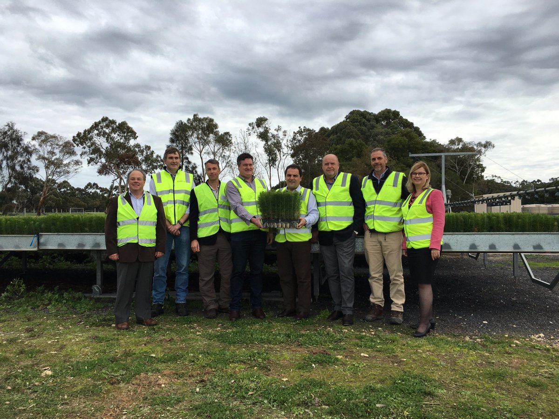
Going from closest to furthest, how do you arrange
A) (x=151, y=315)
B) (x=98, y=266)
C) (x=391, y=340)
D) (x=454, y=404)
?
(x=454, y=404), (x=391, y=340), (x=151, y=315), (x=98, y=266)

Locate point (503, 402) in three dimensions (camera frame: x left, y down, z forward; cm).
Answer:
(-149, 129, 273)

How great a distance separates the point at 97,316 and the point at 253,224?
7.83 ft

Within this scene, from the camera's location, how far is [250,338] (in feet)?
13.5

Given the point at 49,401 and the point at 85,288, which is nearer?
the point at 49,401

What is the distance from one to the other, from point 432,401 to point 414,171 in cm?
235

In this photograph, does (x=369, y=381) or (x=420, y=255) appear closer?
(x=369, y=381)

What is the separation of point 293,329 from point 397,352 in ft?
3.96

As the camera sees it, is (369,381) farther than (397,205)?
No

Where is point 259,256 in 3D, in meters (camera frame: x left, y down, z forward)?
(0.24, 0.57, 4.94)

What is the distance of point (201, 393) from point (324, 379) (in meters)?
0.92

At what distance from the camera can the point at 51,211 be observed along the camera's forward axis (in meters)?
62.1

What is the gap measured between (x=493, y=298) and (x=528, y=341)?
2.28 meters

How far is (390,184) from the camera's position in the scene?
4641 mm

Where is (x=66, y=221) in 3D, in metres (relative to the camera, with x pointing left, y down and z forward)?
(3.54, 0.21, 6.81)

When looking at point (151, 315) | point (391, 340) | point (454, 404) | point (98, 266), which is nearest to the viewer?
point (454, 404)

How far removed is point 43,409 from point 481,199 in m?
9.13

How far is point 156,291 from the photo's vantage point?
204 inches

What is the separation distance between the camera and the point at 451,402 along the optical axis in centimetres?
272

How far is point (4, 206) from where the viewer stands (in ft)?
132

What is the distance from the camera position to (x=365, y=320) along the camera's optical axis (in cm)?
488

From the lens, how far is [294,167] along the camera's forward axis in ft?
16.2

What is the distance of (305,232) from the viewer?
4.77 meters
